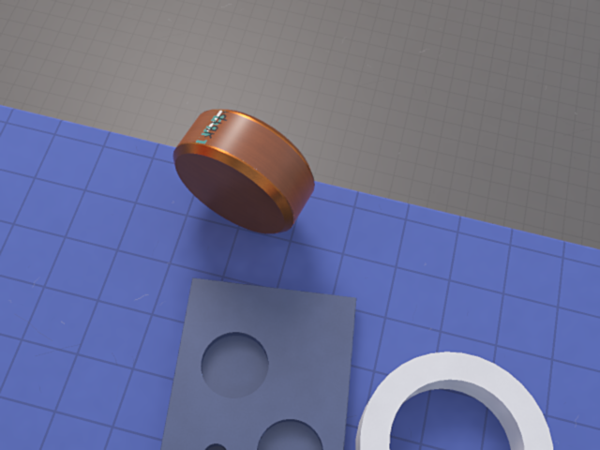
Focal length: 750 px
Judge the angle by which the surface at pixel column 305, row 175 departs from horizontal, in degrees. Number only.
64
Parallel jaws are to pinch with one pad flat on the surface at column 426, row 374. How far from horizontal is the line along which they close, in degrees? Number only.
90
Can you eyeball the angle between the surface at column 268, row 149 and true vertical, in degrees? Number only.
68
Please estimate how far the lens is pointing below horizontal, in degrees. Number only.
65
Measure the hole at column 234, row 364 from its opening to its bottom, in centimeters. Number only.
0.8
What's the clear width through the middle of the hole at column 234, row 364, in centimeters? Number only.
4.0
